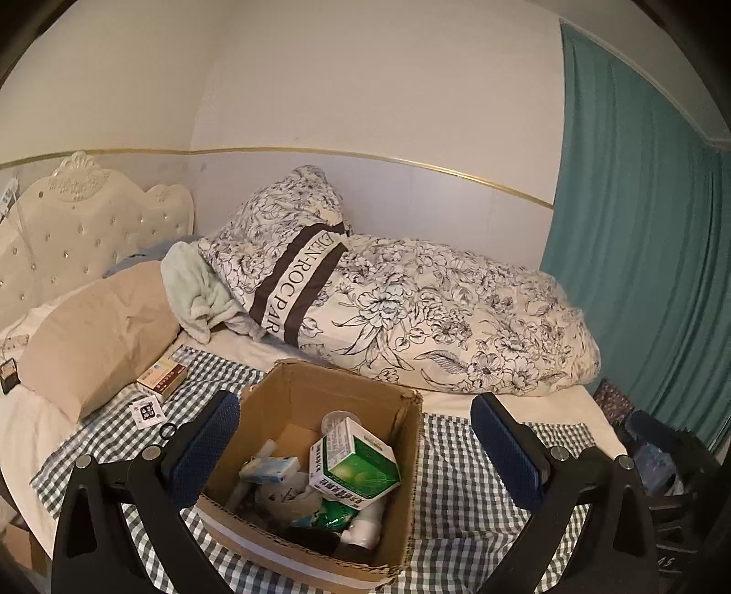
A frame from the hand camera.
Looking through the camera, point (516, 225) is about 45.0 inches away.
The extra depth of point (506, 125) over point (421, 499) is 23.3 inches.
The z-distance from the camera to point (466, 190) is 45.1 inches.
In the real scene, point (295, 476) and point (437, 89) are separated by 59.9 inches, point to point.
